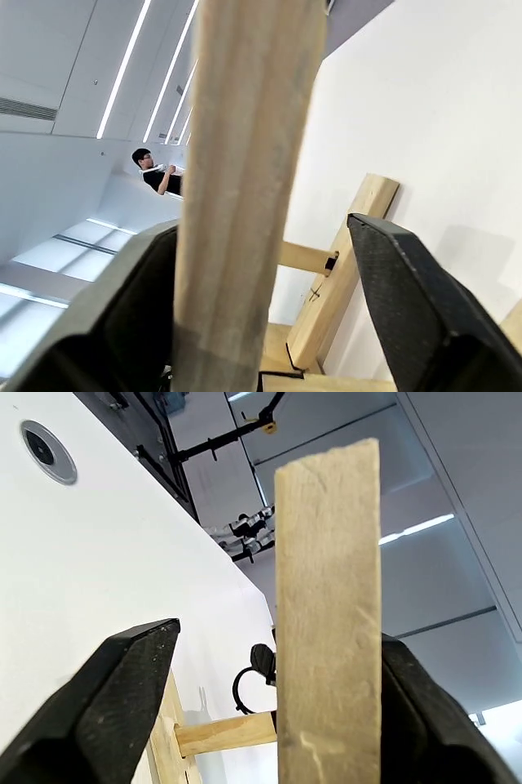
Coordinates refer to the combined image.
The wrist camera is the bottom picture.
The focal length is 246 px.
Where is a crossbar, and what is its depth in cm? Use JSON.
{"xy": [224, 730], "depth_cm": 24.8}
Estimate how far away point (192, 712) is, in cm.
29.4
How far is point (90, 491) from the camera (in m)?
0.259
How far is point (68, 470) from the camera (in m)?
0.238
